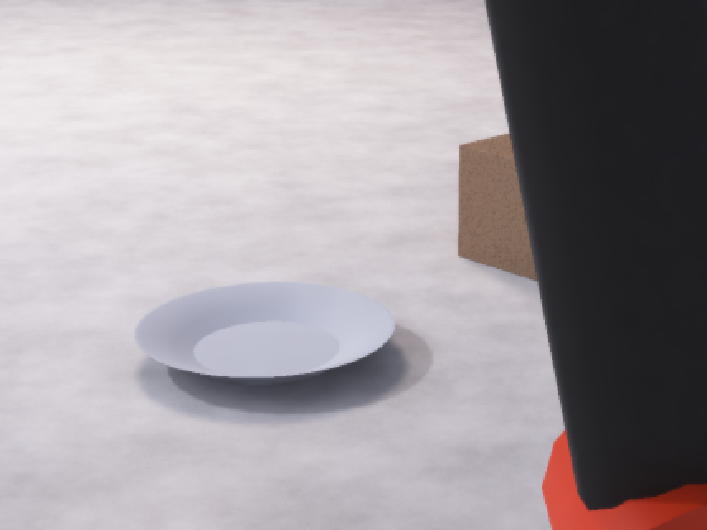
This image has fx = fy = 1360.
Taking 110 centimetres as the threshold, is pixel column 542, row 463 beyond it from the camera? Answer: No
Of the plate near column 265, row 331 and pixel column 585, row 96, which has the smaller depth? Answer: Pixel column 585, row 96
how much deeper in the frame is pixel column 270, row 111 than pixel column 565, row 444
Report lengths in cm. Answer: 118.8 centimetres
Is pixel column 192, row 108 nearer the camera than pixel column 498, row 251 is? Answer: No
need distance pixel column 565, row 444 to the plate near column 265, row 331
Report lengths in cm. Answer: 51.7 centimetres
From the camera, how far is pixel column 706, row 291? Report lengths in cm. Answer: 40.3 centimetres
